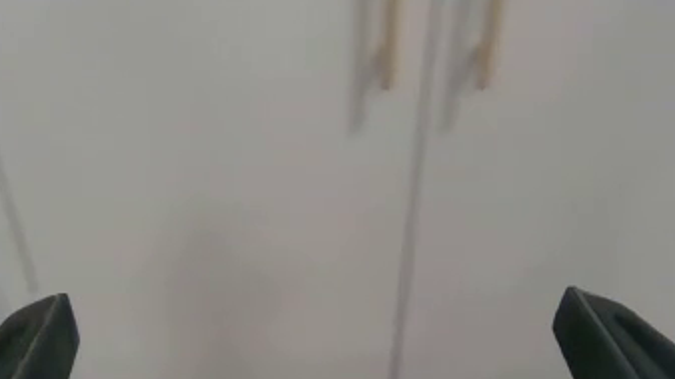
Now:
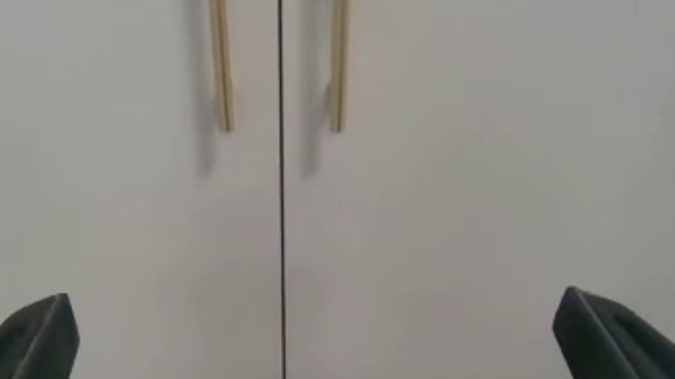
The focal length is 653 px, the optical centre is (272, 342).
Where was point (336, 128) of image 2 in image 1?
[480, 85]
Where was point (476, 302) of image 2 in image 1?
[580, 246]
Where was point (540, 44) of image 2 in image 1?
[659, 11]
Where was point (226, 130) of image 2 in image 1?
[385, 88]
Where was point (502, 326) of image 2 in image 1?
[601, 269]
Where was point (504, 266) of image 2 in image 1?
[608, 212]
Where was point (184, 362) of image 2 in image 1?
[313, 305]
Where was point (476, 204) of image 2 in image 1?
[589, 155]
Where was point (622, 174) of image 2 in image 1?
out of view
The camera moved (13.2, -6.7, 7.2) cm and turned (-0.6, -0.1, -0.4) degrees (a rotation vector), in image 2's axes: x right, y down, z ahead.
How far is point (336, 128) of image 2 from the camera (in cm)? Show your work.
Match in image 1: (480, 85)
Lens distortion: small
With the camera's turn undone = (480, 85) rotated by (0.6, 0.1, 0.4) degrees = (484, 78)
Shift in x = 484 - 336 = 148 px
Pixels from centre = 484 - 272 = 212 px
Depth = (focal length * move right - pixels from centre * move ahead) / shift = (653 * 13.2 - 212 * 7.2) / 148 = (8619.6 - 1526.4) / 148 = 7093.2 / 148 = 47.9 cm
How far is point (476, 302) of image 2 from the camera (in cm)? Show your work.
Match in image 1: (580, 246)
Lens distortion: small
With the camera's turn undone = (580, 246) rotated by (0.6, 0.1, 0.4) degrees = (583, 241)
Shift in x = 583 - 476 = 107 px
Pixels from centre = 583 - 272 = 311 px
Depth = (focal length * move right - pixels from centre * move ahead) / shift = (653 * 13.2 - 311 * 7.2) / 107 = (8619.6 - 2239.2) / 107 = 6380.4 / 107 = 59.6 cm
